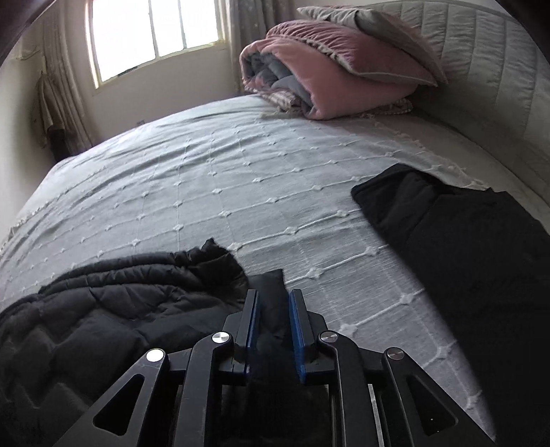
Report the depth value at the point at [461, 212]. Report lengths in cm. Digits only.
15.5

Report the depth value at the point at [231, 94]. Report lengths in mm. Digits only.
2013

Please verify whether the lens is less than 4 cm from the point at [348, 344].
nope

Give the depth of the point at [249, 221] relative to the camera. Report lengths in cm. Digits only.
29.1

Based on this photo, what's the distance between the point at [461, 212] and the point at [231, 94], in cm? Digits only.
239.6

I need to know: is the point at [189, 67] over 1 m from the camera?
yep

